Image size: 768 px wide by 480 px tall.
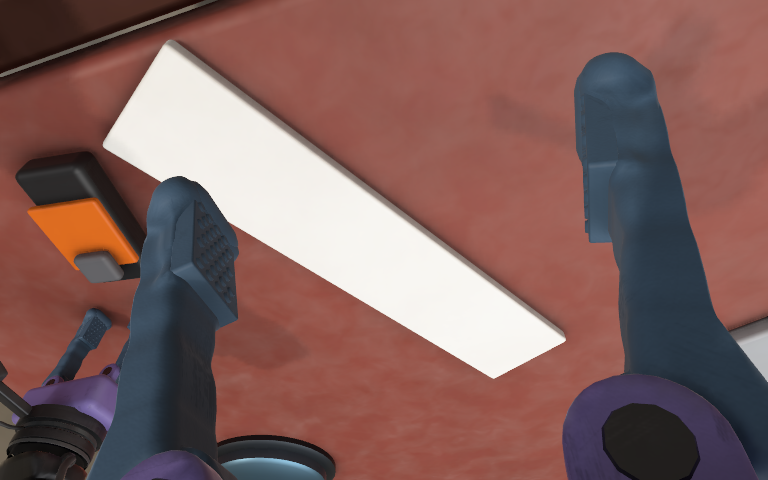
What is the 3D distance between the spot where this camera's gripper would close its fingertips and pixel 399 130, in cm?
26.2

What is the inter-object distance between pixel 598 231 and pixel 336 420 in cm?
66.6

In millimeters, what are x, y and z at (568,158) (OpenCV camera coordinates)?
(158, -70, 407)

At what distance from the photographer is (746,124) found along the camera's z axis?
0.39 m

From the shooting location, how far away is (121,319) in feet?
1.77

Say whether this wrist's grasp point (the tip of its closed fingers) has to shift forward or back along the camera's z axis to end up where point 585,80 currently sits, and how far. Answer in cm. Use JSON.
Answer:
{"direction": "back", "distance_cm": 2.5}

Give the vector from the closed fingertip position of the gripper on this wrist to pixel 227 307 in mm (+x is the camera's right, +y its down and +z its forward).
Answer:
(-39, 38, -17)

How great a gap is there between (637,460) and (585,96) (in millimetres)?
83

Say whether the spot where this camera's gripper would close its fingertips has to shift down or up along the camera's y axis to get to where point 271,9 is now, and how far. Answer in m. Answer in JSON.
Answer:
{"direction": "up", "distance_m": 0.136}

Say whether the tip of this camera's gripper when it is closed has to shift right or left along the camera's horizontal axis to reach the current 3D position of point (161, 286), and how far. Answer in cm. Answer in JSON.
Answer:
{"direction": "left", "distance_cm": 5.0}

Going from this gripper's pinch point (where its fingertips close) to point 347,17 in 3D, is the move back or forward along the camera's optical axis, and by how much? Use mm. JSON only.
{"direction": "forward", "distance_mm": 195}

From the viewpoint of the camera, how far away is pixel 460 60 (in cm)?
35.0

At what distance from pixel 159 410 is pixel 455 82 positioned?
331 millimetres

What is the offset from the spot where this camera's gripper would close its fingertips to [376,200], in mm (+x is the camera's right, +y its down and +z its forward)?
(-7, -13, 282)

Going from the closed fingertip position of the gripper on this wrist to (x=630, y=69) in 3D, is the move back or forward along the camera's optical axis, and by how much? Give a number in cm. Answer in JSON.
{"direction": "back", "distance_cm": 2.9}

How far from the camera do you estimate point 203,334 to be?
10.7 cm

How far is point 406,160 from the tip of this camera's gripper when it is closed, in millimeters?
277

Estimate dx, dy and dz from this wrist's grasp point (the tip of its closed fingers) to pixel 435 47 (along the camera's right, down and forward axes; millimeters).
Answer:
(37, -117, 210)

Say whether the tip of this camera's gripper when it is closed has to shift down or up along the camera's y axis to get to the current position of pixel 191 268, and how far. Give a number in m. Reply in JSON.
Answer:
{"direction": "down", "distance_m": 0.028}

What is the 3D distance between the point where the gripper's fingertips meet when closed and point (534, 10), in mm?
259
